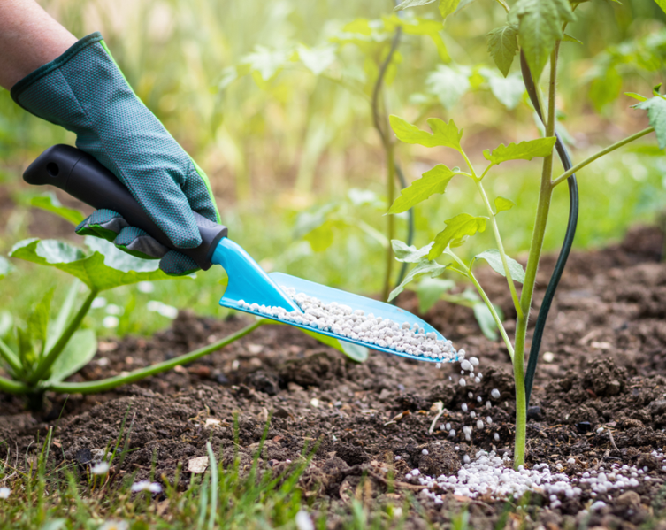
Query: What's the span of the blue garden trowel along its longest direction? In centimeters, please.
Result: 33.3
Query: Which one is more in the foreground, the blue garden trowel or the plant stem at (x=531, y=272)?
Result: plant stem
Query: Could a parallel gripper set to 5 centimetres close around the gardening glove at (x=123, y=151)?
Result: Nope
